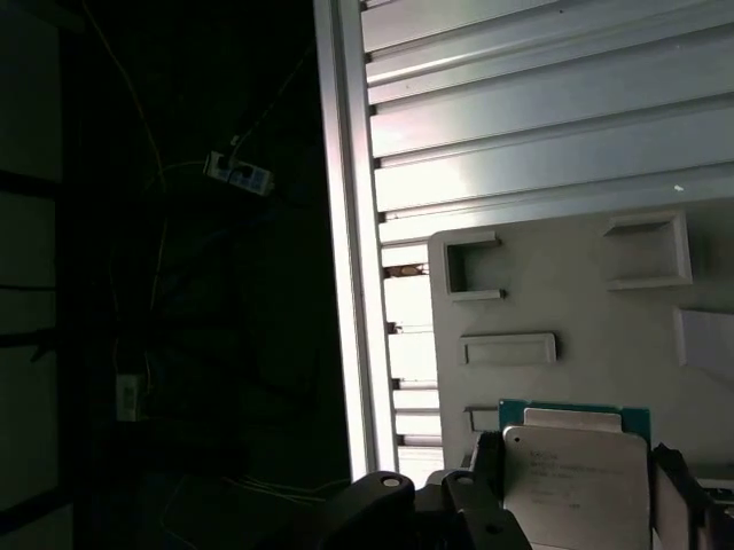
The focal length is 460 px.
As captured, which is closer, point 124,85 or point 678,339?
point 678,339

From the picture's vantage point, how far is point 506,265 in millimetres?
286

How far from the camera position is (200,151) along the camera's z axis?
1268 millimetres

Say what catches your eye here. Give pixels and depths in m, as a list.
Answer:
- cpu [572,479]: 0.149 m
- grey tray [574,288]: 0.272 m

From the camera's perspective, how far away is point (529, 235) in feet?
0.927

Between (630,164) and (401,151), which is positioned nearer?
(630,164)

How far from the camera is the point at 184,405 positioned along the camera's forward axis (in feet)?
4.120

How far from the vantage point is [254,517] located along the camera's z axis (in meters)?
1.175

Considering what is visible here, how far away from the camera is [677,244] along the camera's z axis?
0.225m

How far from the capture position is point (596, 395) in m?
0.267

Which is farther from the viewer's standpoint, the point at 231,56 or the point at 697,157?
the point at 231,56

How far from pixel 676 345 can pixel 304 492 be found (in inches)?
41.73

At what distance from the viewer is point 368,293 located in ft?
1.059

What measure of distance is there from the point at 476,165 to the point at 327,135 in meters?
0.111

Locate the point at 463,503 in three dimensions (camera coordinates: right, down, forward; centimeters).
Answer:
(2.5, 5.5, 11.4)

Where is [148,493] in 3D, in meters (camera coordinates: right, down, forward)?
(-0.617, 0.598, 1.283)

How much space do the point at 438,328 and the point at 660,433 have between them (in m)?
0.139

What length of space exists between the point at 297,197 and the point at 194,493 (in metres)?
0.850
